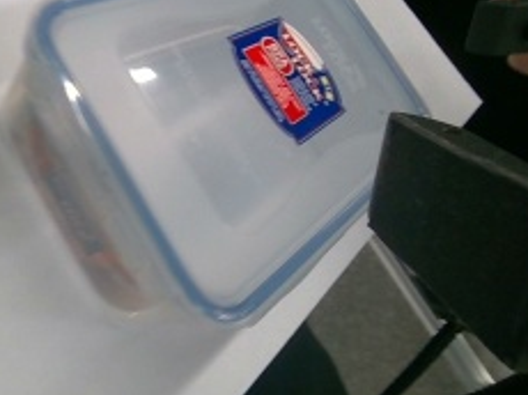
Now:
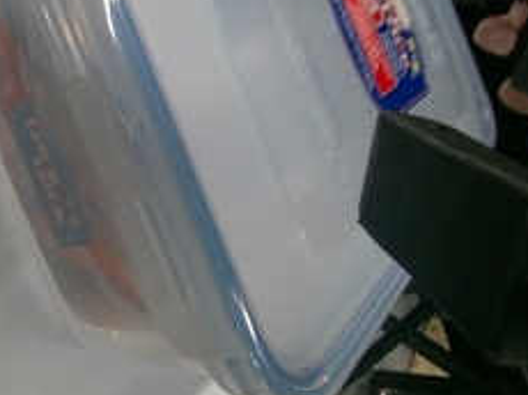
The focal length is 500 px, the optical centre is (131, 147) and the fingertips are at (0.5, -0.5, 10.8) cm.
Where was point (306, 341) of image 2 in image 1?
[235, 286]
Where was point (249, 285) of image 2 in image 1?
[183, 253]
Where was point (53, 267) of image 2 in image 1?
[87, 272]
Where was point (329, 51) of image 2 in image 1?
[240, 103]
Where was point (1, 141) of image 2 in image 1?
[42, 194]
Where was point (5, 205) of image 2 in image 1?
[52, 236]
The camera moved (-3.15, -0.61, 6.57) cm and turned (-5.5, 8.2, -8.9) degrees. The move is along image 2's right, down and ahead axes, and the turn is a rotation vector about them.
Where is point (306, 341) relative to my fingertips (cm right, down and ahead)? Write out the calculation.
In image 1: (235, 286)
Lens distortion: small
Corrected for the turn = (235, 286) rotated by (5.5, -8.2, 8.9) degrees = (143, 242)
Parallax in x = 143 − 306 = -163 px
Pixels from centre = 143 − 131 = 12 px
Depth = (focal length × move right − pixels from centre × move ahead) / parallax = (500 × (-3.15) − 12 × 6.57) / (-163) = (-1575 − 78.84) / (-163) = -1653.84 / (-163) = 10.1 cm
Right of the camera = (x − centre x) × depth / focal length = (306 − 131) × 10.1 / 500 = 3.5 cm
Down from the camera = (y − centre y) × depth / focal length = (341 − 147) × 10.1 / 500 = 3.9 cm
From the fingertips = (right, down, depth) − fingertips = (3.5, 3.9, 10.1) − (0.5, -0.5, 10.8) = (3.0, 4.4, -0.7) cm
Would closing now pinch that exact spot? no
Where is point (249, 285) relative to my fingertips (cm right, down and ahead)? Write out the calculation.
In image 1: (183, 253)
Lens distortion: small
Corrected for the turn = (183, 253) rotated by (5.5, -8.2, 8.9) degrees = (98, 205)
Parallax in x = 98 − 249 = -151 px
Pixels from centre = 98 − 131 = -33 px
Depth = (focal length × move right − pixels from centre × move ahead) / parallax = (500 × (-3.15) − (-33) × 6.57) / (-151) = (-1575 − (-216.81)) / (-151) = -1358.19 / (-151) = 9.0 cm
Right of the camera = (x − centre x) × depth / focal length = (249 − 131) × 9.0 / 500 = 2.1 cm
Down from the camera = (y − centre y) × depth / focal length = (285 − 147) × 9.0 / 500 = 2.5 cm
From the fingertips = (right, down, depth) − fingertips = (2.1, 2.5, 9.0) − (0.5, -0.5, 10.8) = (1.6, 3.0, -1.8) cm
Would closing now pinch that exact spot? no
